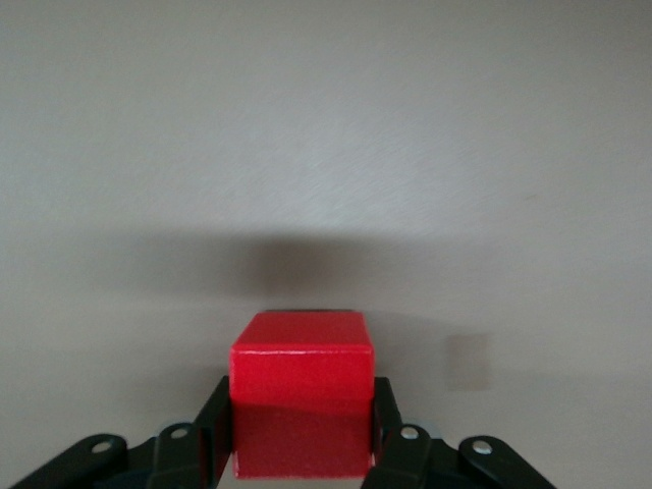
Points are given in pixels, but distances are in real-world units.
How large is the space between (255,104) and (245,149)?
0.022 meters

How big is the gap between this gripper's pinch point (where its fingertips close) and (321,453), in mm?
29

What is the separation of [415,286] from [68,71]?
19.3 centimetres

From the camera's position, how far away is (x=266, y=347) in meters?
0.136

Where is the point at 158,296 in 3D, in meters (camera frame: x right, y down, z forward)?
(-0.083, 0.023, 0.192)

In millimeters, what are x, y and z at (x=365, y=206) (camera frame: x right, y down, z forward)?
(17, -21, 191)

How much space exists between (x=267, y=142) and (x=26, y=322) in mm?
147

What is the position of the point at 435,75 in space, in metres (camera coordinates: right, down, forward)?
(0.051, -0.083, 0.187)

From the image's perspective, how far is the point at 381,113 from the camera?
18.8 cm

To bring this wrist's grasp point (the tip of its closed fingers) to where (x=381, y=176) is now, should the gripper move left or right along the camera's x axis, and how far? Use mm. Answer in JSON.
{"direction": "right", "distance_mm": 36}

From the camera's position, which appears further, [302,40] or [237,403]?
[302,40]

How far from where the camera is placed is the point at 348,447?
0.453 feet

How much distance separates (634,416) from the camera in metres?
0.203

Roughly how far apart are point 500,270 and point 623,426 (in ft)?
0.349

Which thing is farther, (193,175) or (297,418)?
(193,175)

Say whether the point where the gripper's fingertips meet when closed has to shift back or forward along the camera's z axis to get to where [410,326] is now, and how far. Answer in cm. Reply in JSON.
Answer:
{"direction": "forward", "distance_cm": 3.2}

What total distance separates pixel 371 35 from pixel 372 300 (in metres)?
0.126

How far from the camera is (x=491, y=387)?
0.200m

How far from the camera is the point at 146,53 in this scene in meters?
0.183

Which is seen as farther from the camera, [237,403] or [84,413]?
[84,413]

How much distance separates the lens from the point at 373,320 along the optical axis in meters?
0.196

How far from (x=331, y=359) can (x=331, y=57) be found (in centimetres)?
13.7

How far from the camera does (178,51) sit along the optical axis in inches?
7.22

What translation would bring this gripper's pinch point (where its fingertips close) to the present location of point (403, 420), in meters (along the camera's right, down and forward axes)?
(0.045, 0.018, 0.020)

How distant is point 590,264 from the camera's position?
0.196m
